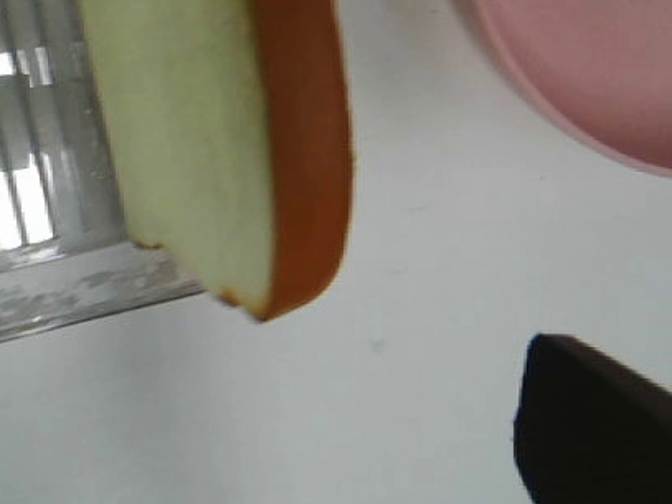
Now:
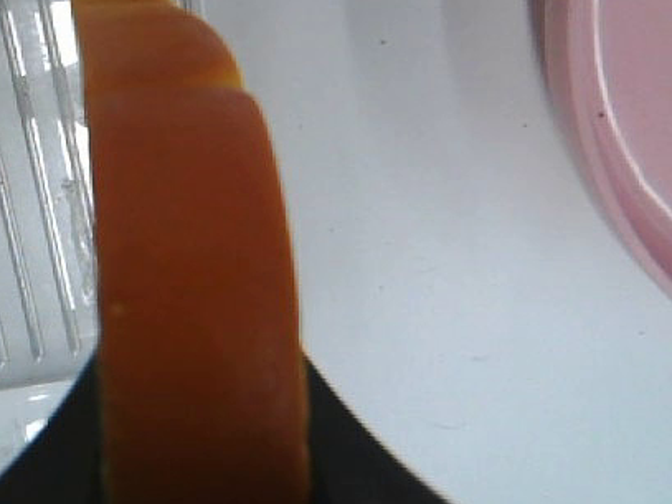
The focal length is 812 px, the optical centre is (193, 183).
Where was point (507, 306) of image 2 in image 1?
[438, 166]
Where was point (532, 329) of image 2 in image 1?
[459, 184]
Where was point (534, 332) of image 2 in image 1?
[460, 187]
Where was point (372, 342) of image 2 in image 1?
hidden
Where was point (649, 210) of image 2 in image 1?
[537, 71]
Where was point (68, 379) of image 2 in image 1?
[85, 253]
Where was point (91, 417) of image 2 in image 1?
on the gripper
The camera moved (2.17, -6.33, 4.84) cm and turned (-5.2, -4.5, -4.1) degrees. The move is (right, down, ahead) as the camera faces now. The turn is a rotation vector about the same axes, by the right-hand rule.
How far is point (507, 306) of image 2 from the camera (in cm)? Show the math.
In image 1: (438, 166)
Lens distortion: small
With the camera's turn undone = (438, 166) rotated by (5.2, 4.5, 4.1) degrees = (514, 111)
Parallax in y = 111 - 306 = -195 px
Pixels from centre = 111 - 183 = -72 px
Depth = (focal length * move down - pixels from centre * move ahead) / parallax = (812 * (-6.33) - (-72) * 4.84) / (-195) = (-5139.96 - (-348.48)) / (-195) = -4791.48 / (-195) = 24.6 cm
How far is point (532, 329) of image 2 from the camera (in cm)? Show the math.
In image 1: (459, 184)
Lens distortion: small
With the camera's turn undone = (459, 184) rotated by (5.2, 4.5, 4.1) degrees = (534, 131)
Parallax in y = 131 - 329 = -198 px
Pixels from centre = 131 - 183 = -52 px
Depth = (focal length * move down - pixels from centre * move ahead) / parallax = (812 * (-6.33) - (-52) * 4.84) / (-198) = (-5139.96 - (-251.68)) / (-198) = -4888.28 / (-198) = 24.7 cm
